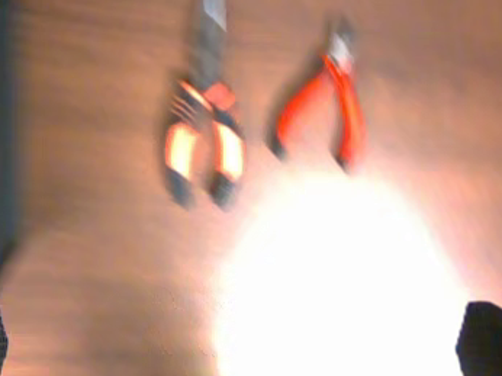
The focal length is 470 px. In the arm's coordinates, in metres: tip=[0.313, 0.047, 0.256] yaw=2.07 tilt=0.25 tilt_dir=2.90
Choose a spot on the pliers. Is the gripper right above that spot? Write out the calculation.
Pliers: pixel (203, 97)
Where the gripper would land: (173, 113)
Gap right in the picture: about 0.023 m
Gap up in the picture: about 0.011 m
Picture right, in the arm's axes = (cos(yaw), sin(yaw)) = (cos(2.07), sin(2.07)) = (-0.479, 0.878)
Picture up, in the arm's axes = (-sin(yaw), cos(yaw)) = (-0.878, -0.479)
Move = gap right * picture right + gap up * picture up = 0.023 * (-0.479, 0.878) + 0.011 * (-0.878, -0.479) = (-0.021, 0.015) m
New position = tip + move = (0.313, 0.047) + (-0.021, 0.015) = (0.292, 0.062) m
Length of the move = sqrt((-0.021)^2 + 0.015^2) = 0.026 m
Lined up (within 0.02 m)? 0.026 >= 0.02, so no
